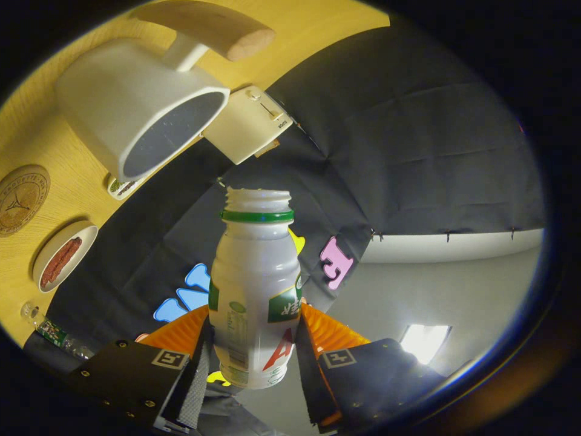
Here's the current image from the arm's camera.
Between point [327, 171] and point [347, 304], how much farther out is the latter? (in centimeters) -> 69.9 cm more distance.
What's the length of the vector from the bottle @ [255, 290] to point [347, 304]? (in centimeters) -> About 234.0 cm, straight-line.
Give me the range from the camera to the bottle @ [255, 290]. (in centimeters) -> Around 8.7 cm.
